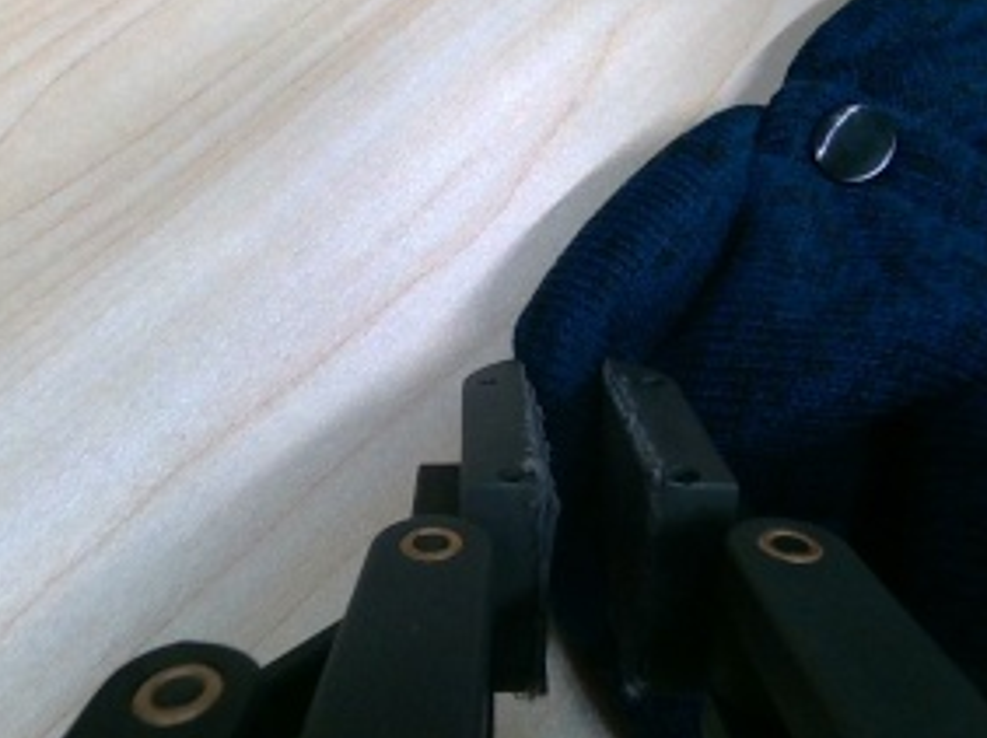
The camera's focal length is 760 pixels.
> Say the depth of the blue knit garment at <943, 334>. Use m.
around 0.096 m
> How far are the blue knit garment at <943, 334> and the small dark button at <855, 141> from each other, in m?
around 0.033 m
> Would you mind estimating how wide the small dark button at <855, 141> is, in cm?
around 1.2 cm
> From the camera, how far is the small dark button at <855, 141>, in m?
around 0.110 m
